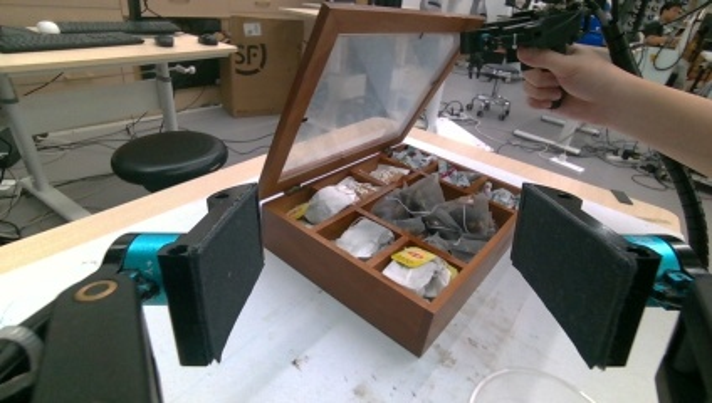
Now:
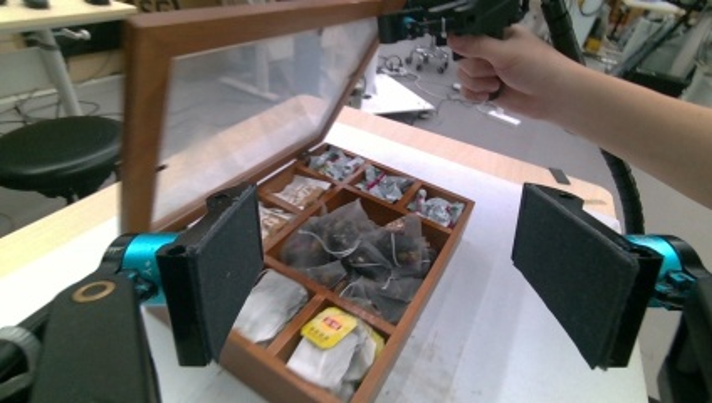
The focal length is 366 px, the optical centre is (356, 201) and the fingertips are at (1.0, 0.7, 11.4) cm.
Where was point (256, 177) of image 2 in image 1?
[351, 159]
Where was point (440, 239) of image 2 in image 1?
[504, 217]
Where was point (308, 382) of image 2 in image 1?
[398, 284]
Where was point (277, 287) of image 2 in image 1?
[372, 228]
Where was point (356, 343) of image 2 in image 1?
[435, 269]
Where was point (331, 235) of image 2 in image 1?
[413, 200]
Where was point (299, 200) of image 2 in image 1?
[384, 178]
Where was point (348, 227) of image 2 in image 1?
[426, 197]
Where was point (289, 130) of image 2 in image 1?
[376, 132]
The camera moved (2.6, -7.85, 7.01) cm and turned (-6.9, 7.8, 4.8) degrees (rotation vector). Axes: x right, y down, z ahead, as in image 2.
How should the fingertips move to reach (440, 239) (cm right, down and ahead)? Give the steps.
Same point in image 1: (504, 217)
Lens distortion: small
With the camera's turn undone = (504, 217) rotated by (6.9, -7.8, -4.8) degrees = (448, 163)
Parallax in y = 163 − 239 = -76 px
Pixels from centre = 163 − 201 = -38 px
Depth = (focal length × move down − pixels from centre × move ahead) ÷ parallax = (366 × (-7.85) − (-38) × 7.01) ÷ (-76) = (-2873.1 − (-266.38)) ÷ (-76) = -2606.72 ÷ (-76) = 34.3 cm
Right of the camera = (x − centre x) × depth ÷ focal length = (440 − 356) × 34.3 ÷ 366 = 7.9 cm
Down from the camera = (y − centre y) × depth ÷ focal length = (239 − 201) × 34.3 ÷ 366 = 3.6 cm
From the fingertips = (right, down, depth) − fingertips = (7.9, 3.6, 34.3) − (1.0, 0.7, 11.4) = (6.9, 2.9, 22.9) cm
Between the fingers? no
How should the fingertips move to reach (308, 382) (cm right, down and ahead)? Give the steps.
Same point in image 1: (398, 284)
Lens distortion: small
With the camera's turn undone = (398, 284) rotated by (6.9, -7.8, -4.8) degrees = (352, 237)
Parallax in y = 237 − 382 = -145 px
Pixels from centre = 237 − 201 = 36 px
Depth = (focal length × move down − pixels from centre × move ahead) ÷ parallax = (366 × (-7.85) − 36 × 7.01) ÷ (-145) = (-2873.1 − 252.36) ÷ (-145) = -3125.46 ÷ (-145) = 21.6 cm
Right of the camera = (x − centre x) × depth ÷ focal length = (308 − 356) × 21.6 ÷ 366 = -2.8 cm
Down from the camera = (y − centre y) × depth ÷ focal length = (382 − 201) × 21.6 ÷ 366 = 10.7 cm
From the fingertips = (right, down, depth) − fingertips = (-2.8, 10.7, 21.6) − (1.0, 0.7, 11.4) = (-3.8, 10.0, 10.2) cm
Between the fingers? no
